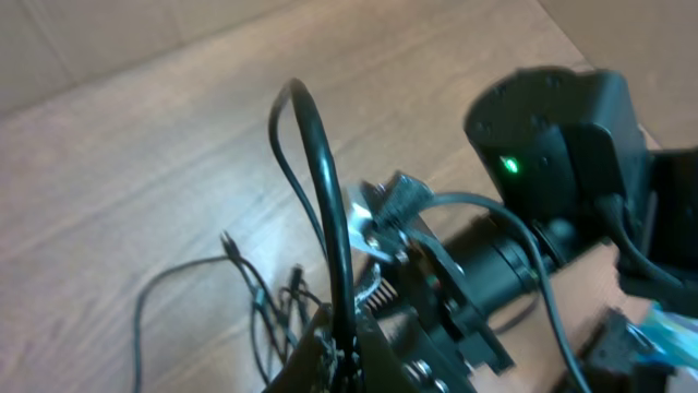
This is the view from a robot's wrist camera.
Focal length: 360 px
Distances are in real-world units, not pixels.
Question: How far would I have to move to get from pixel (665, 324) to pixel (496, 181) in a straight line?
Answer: 120.4 centimetres.

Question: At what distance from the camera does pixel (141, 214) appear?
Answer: 44.5 centimetres.

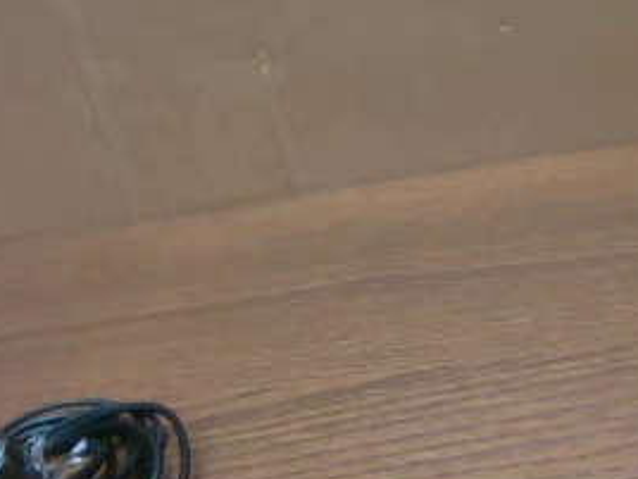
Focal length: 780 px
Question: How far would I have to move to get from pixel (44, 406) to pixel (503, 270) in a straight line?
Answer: 28.1 centimetres.

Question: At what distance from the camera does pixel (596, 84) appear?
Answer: 57.7 centimetres.

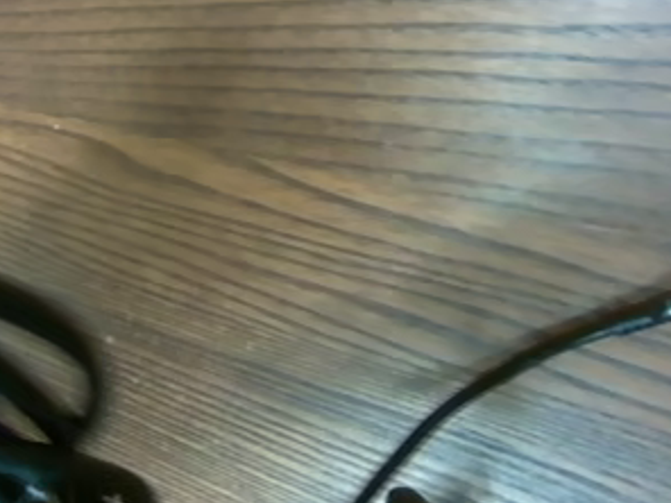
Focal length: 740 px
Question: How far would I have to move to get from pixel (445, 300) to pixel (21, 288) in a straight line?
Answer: 18.2 centimetres.

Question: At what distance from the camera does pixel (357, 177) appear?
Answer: 24.2 centimetres.

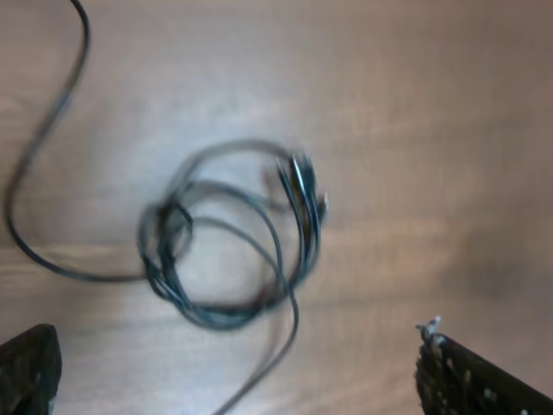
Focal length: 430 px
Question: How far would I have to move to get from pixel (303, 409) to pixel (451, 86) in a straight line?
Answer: 37.6 centimetres.

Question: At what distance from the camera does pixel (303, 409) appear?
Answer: 42.5 centimetres.

